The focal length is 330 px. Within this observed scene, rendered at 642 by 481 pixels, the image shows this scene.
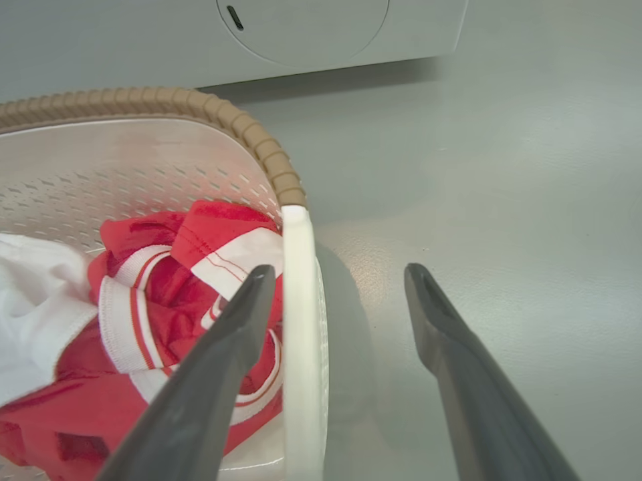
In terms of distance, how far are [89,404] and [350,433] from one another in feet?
0.482

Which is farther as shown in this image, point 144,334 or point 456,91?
point 456,91

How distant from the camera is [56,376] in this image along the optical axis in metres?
0.161

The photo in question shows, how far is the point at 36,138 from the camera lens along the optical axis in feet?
0.634

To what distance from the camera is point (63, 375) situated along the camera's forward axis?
0.558 feet

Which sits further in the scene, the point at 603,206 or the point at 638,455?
the point at 603,206

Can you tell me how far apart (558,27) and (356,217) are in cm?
23.4

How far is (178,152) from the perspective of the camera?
19.2 centimetres

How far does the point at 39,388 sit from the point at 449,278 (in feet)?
0.801

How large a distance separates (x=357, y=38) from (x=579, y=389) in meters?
0.267

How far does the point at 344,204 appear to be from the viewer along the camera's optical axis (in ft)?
0.870

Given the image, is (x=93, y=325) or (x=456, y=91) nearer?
(x=93, y=325)

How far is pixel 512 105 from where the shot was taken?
25.6cm

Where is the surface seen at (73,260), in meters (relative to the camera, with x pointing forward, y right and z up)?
(0.202, -0.145, -0.012)

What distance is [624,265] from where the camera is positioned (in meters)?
0.206

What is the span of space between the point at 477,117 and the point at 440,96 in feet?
0.114

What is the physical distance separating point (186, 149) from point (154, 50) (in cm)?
7.9

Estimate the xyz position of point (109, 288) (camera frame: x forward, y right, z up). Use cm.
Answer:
(18.3, -11.3, -2.6)

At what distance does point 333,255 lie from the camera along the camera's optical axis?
0.836 ft

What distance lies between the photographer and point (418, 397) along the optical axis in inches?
8.28

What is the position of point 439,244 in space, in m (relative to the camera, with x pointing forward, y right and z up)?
(0.241, 0.088, -0.003)
